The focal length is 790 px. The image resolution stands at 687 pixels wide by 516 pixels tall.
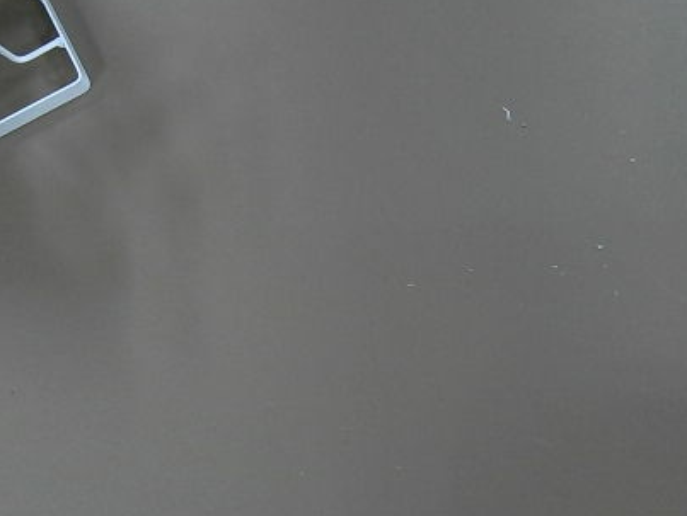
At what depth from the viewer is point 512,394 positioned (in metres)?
0.405

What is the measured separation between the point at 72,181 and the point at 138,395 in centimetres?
12.0

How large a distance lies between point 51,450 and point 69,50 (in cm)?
21.0

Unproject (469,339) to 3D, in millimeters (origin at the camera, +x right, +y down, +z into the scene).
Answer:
(64, 42, 409)

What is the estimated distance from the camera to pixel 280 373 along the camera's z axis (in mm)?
408

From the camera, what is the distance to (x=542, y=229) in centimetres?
41.5

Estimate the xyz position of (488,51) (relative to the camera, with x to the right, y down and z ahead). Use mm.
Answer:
(78, -111, 427)

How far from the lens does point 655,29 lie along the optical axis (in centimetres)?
42.6

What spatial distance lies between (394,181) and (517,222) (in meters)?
0.067

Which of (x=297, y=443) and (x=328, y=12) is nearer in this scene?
(x=297, y=443)

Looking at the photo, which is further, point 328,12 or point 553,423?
point 328,12

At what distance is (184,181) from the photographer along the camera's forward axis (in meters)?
0.421

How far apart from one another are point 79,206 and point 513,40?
0.250 metres

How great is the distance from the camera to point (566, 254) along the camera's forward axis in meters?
0.413

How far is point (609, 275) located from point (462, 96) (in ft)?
0.396

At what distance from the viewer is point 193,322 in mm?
412

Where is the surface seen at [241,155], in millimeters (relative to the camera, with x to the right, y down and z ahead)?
(-55, -55, 423)

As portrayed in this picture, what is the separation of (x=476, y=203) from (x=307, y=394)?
0.434 feet

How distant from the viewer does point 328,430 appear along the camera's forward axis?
405 millimetres

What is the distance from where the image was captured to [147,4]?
434mm
